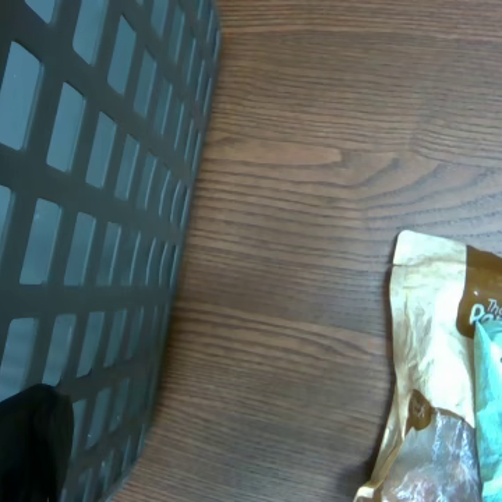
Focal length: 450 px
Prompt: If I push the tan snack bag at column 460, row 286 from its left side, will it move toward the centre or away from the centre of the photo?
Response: away from the centre

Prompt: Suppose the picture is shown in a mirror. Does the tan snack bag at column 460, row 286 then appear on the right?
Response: no

